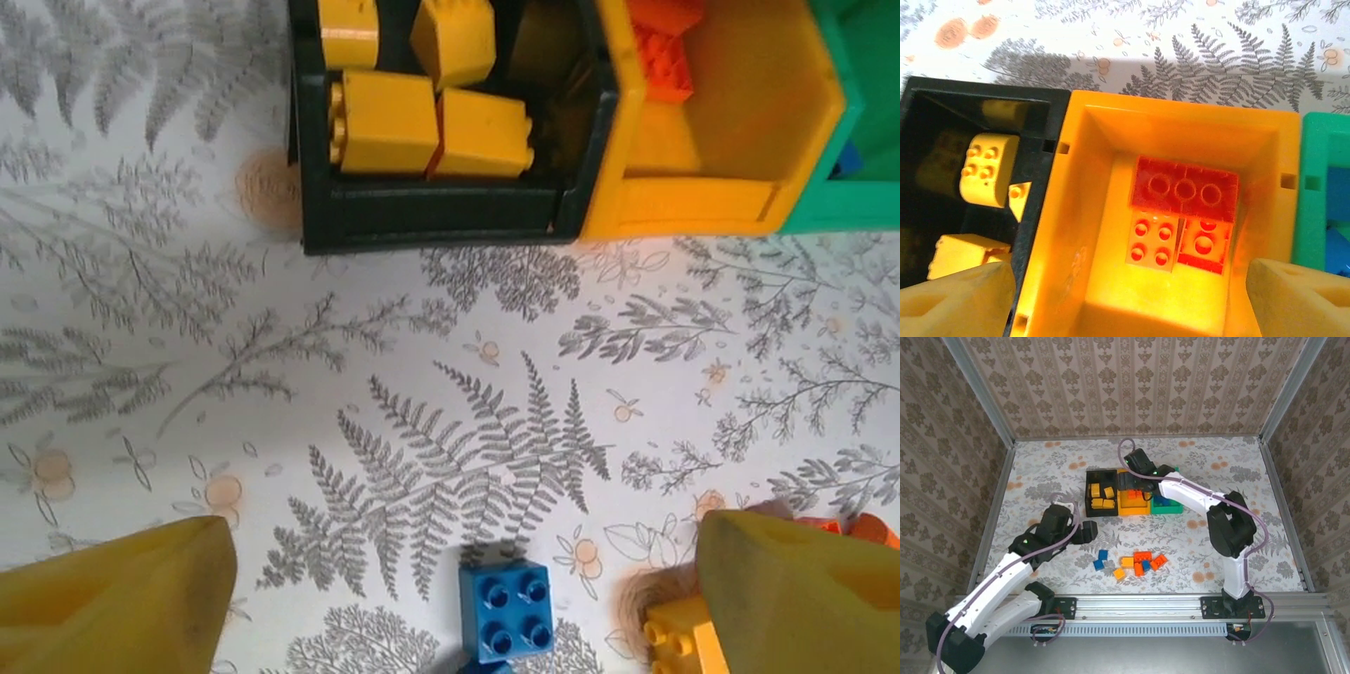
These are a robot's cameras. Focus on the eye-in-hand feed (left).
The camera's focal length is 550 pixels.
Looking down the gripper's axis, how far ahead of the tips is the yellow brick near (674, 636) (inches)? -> 3 in
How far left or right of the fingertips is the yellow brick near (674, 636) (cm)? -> 9 cm to the right
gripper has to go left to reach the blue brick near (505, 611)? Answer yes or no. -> no
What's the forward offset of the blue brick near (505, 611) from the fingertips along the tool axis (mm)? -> 73 mm
